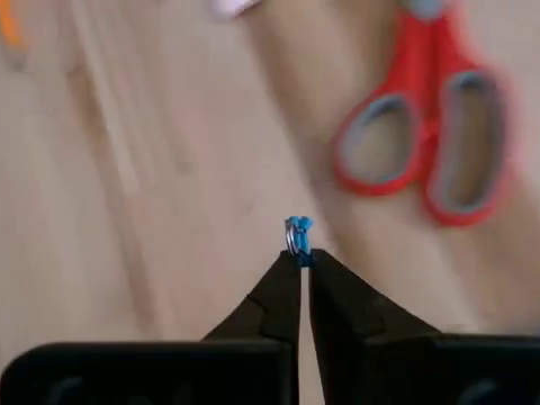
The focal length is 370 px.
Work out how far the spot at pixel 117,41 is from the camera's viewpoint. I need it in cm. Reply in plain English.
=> Depth: 20.2 centimetres.
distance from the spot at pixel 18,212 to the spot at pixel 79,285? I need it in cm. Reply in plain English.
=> Roughly 5.6 centimetres in a straight line.
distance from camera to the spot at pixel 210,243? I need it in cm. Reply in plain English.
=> Looks like 17.5 centimetres.
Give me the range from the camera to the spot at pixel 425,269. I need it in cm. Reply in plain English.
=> Somewhere near 15.7 centimetres.
